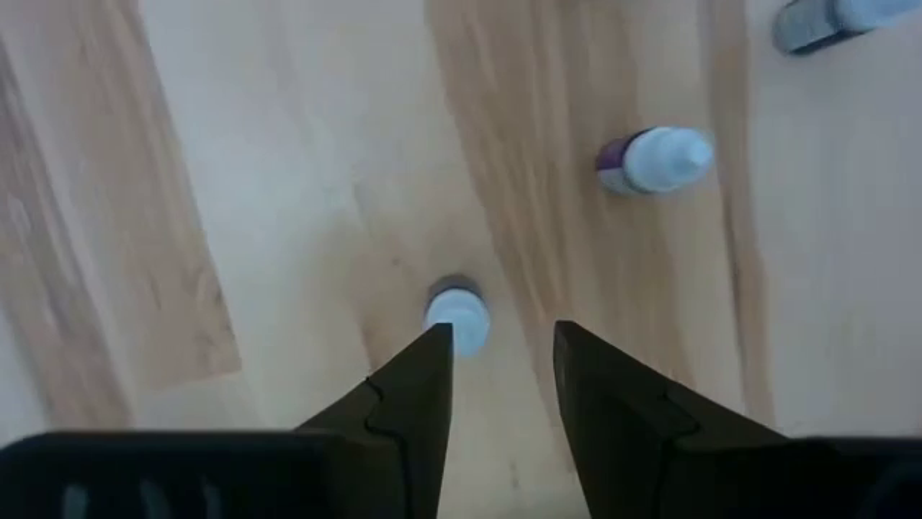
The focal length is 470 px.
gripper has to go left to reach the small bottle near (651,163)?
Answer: no
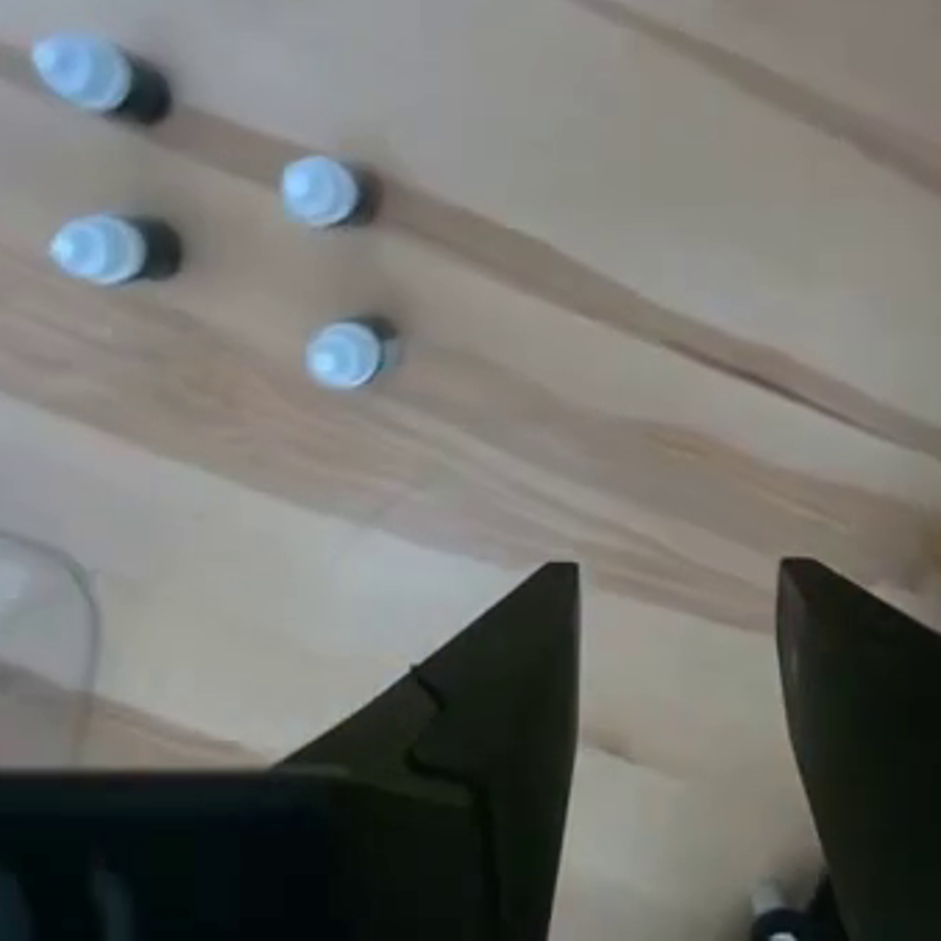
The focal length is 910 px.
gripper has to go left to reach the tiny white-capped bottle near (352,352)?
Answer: yes
